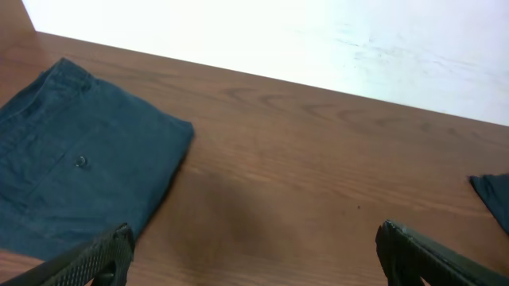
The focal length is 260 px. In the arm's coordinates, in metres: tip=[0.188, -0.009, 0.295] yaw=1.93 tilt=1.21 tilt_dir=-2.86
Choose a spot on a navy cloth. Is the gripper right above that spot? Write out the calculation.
Navy cloth: at (94, 147)
Spot straight below the gripper: below the picture
Gap right in the picture ≈ -0.189 m
Gap up in the picture ≈ 0.201 m
Picture right, in the arm's axes = (cos(yaw), sin(yaw)) = (cos(1.93), sin(1.93)) = (-0.352, 0.936)
Picture up, in the arm's axes = (-sin(yaw), cos(yaw)) = (-0.936, -0.352)
Move = gap right · picture right + gap up · picture up = -0.189 · (-0.352, 0.936) + 0.201 · (-0.936, -0.352) = (-0.122, -0.248) m
New position = tip + move = (0.188, -0.009) + (-0.122, -0.248) = (0.066, -0.257) m
Distance to move = √((-0.122)² + (-0.248)²) = 0.276 m
Lined up (within 0.02 m)? 0.276 ≥ 0.02, so no
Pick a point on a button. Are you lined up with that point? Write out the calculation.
Button: at (80, 163)
Spot straight below the gripper: below the picture
Gap right in the picture ≈ -0.196 m
Gap up in the picture ≈ 0.174 m
Picture right, in the arm's axes = (cos(yaw), sin(yaw)) = (cos(1.93), sin(1.93)) = (-0.352, 0.936)
Picture up, in the arm's axes = (-sin(yaw), cos(yaw)) = (-0.936, -0.352)
Move = gap right · picture right + gap up · picture up = -0.196 · (-0.352, 0.936) + 0.174 · (-0.936, -0.352) = (-0.094, -0.245) m
New position = tip + move = (0.188, -0.009) + (-0.094, -0.245) = (0.094, -0.254) m
Distance to move = √((-0.094)² + (-0.245)²) = 0.262 m
Lined up (within 0.02 m)? 0.262 ≥ 0.02, so no
